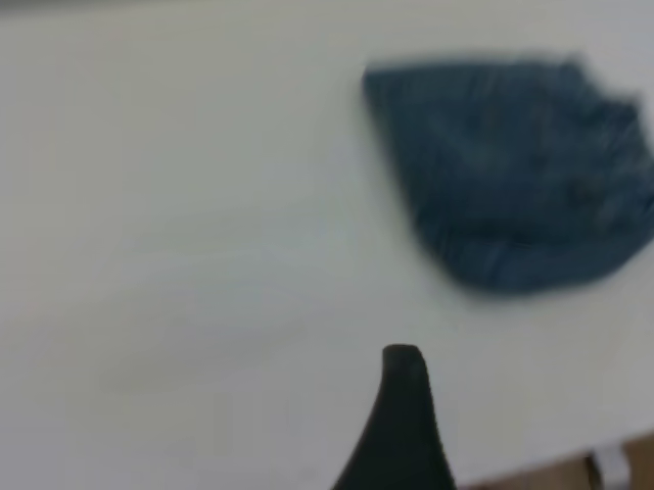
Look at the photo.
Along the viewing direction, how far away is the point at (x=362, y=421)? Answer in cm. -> 45.2 centimetres.
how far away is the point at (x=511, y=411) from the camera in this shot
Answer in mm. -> The point at (x=511, y=411) sits about 463 millimetres away.
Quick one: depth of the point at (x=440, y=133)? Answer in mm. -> About 567 millimetres from the camera.
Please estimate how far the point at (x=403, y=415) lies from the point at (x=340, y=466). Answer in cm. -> About 36.0 centimetres.
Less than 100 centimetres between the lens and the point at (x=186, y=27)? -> Yes
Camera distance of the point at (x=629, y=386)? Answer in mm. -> It's about 480 millimetres away.
